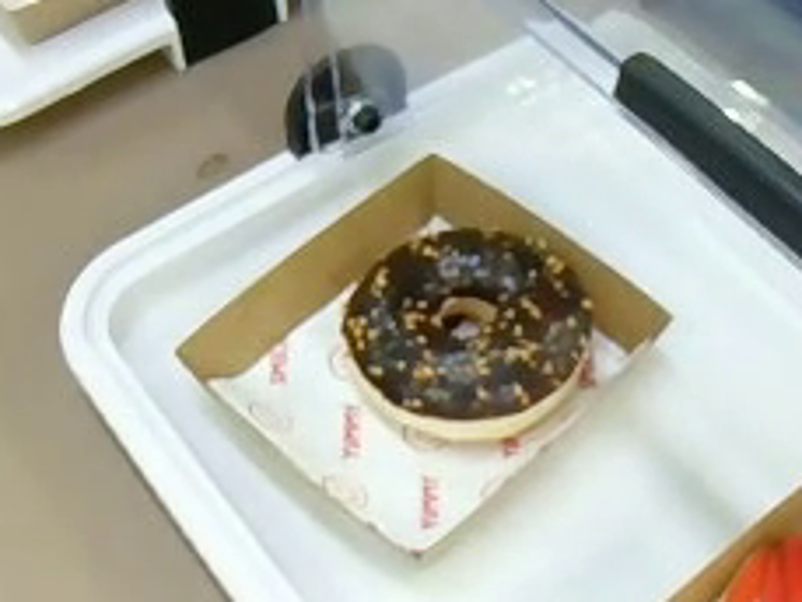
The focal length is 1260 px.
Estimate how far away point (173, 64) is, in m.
0.594
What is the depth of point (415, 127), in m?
0.553
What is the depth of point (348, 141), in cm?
52.1
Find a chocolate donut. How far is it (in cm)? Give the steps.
Position in the image: (471, 323)
Edges: (344, 334), (590, 334)
Size in the image = 590 - 344 = 246 px
True size: about 9.3 cm
Distance = focal length * true size / size in the image = 1260 * 9.3 / 246 = 47.6 cm
